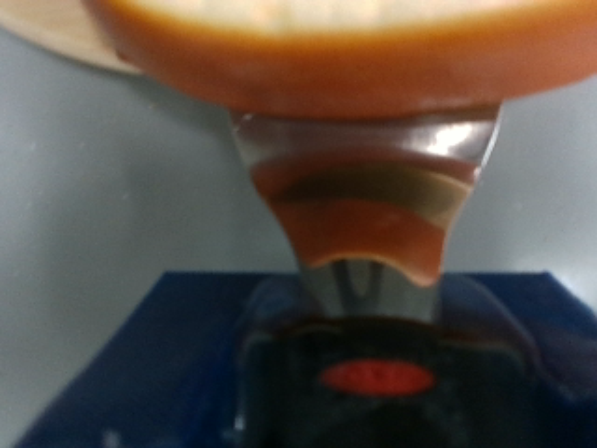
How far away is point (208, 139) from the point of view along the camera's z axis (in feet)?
0.36

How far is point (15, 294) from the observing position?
4.48 inches

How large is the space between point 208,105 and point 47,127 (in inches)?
1.31

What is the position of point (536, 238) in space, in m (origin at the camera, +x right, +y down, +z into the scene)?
(0.041, 0.003, 0.103)

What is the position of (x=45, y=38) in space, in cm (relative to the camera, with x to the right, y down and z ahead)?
(-4.7, -3.3, 10.2)

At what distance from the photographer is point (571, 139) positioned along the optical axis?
0.340ft

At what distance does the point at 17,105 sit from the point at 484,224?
0.310ft

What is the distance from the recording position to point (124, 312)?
0.364 ft

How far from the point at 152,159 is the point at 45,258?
2.9 cm

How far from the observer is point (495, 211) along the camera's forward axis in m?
0.10

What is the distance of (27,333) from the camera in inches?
4.45

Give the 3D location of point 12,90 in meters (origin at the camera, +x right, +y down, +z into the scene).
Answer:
(-0.060, -0.027, 0.116)

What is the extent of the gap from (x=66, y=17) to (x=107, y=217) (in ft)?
0.12

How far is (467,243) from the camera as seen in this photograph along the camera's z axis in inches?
4.10

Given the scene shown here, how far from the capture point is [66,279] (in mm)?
113

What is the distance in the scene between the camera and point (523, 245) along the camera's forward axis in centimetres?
10.3

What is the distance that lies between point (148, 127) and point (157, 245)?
0.076ft

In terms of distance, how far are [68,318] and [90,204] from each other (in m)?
0.02
